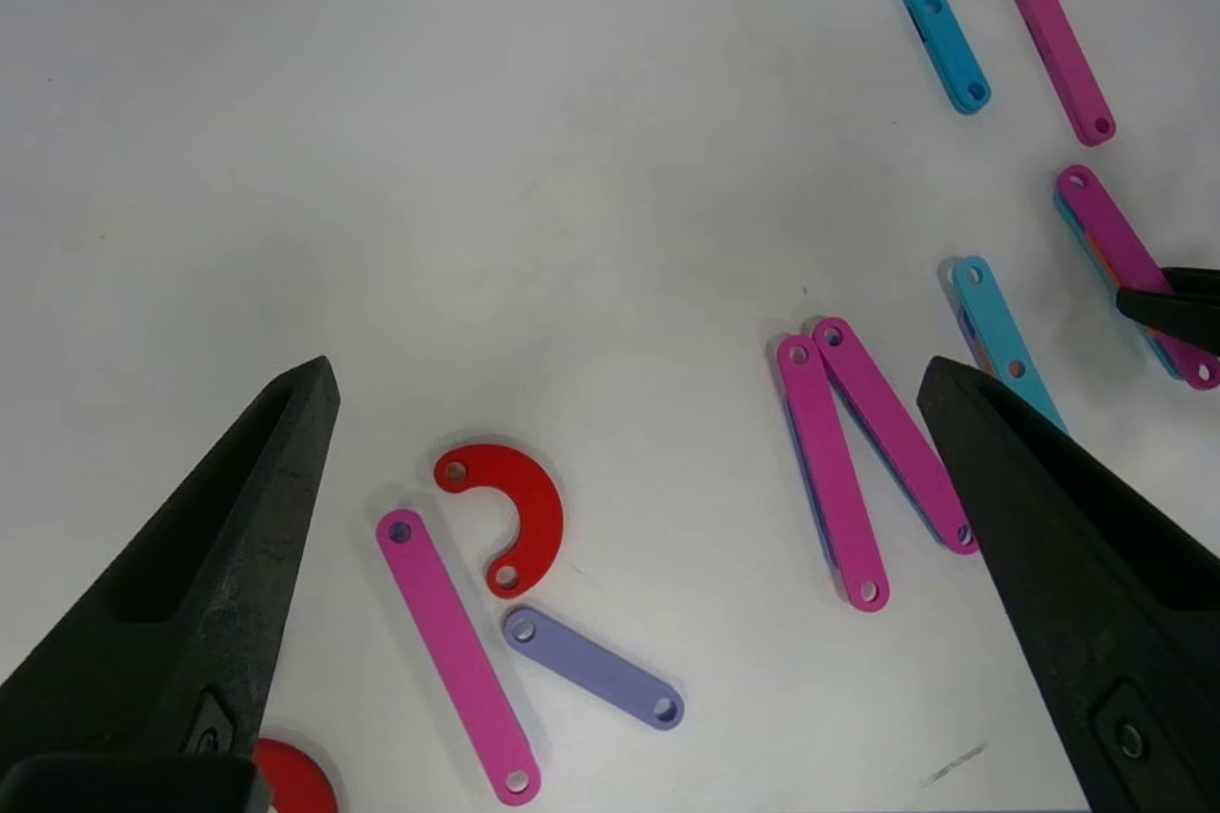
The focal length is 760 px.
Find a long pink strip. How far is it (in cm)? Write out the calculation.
Pixel: (866, 389)
Edge pixels: (822, 321), (973, 552)
Size in the image = sqrt((973 - 822)**2 + (552 - 321)**2) = 276 px
Real size ~ 13.0 cm
Depth = focal length * real size / size in the image = 760 * 13.0 / 276 = 35.8 cm
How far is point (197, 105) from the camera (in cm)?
33.3
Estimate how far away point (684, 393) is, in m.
0.35
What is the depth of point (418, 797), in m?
0.31
